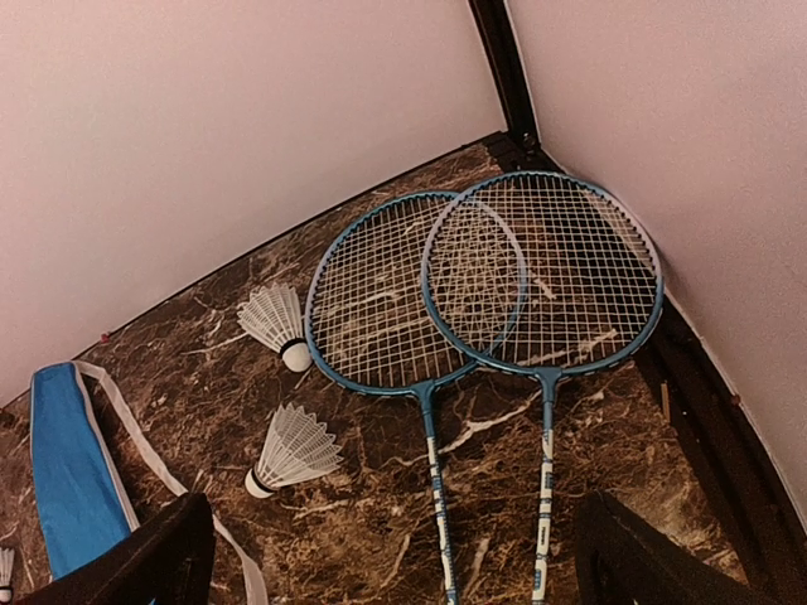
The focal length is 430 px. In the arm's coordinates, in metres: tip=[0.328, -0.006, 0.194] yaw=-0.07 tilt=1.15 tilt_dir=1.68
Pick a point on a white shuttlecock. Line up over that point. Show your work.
White shuttlecock: at (300, 453)
Where the gripper would land: (504, 562)
Error right in the picture: about -0.128 m
Error up in the picture: about 0.079 m
Picture right, in the arm's axes = (cos(yaw), sin(yaw)) = (cos(-0.07), sin(-0.07)) = (0.998, -0.070)
Picture up, in the arm's axes = (-sin(yaw), cos(yaw)) = (0.070, 0.998)
Move = error right * picture right + error up * picture up = -0.128 * (0.998, -0.070) + 0.079 * (0.070, 0.998) = (-0.122, 0.088) m
Target = tip + move = (0.328, -0.006) + (-0.122, 0.088) = (0.206, 0.082) m
Length of the move = sqrt((-0.122)^2 + 0.088^2) = 0.150 m
Already lined up (within 0.02 m)? 0.150 >= 0.02, so no
